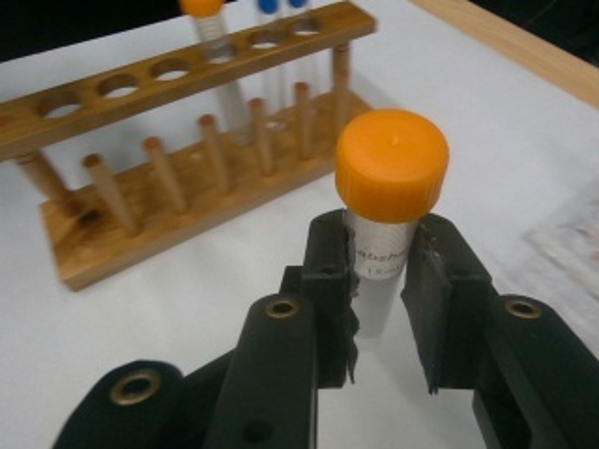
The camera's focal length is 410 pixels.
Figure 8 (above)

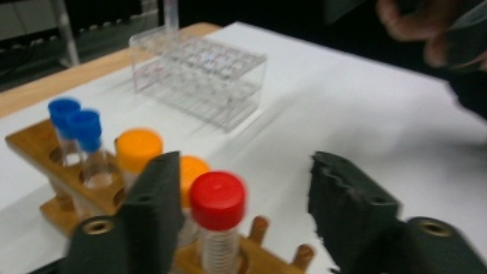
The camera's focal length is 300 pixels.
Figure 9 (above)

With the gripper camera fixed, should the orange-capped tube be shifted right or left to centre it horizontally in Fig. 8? left
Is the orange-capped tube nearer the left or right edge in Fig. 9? left
